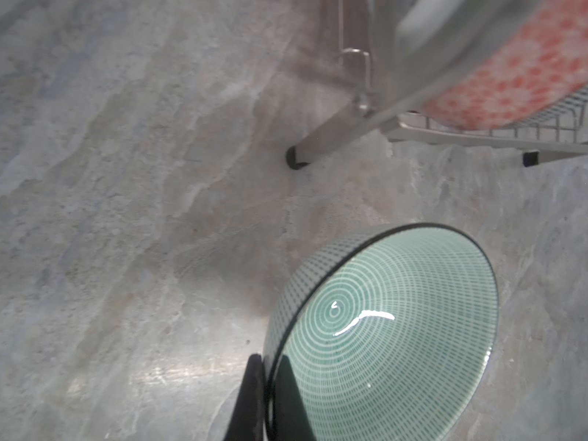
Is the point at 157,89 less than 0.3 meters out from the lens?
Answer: Yes
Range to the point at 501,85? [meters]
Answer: The point at 501,85 sits about 0.102 meters away.
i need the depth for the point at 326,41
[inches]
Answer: Depth: 7.6 inches.
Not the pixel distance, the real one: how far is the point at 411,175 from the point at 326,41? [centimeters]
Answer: Roughly 12.8 centimeters.
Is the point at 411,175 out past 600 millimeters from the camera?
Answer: No
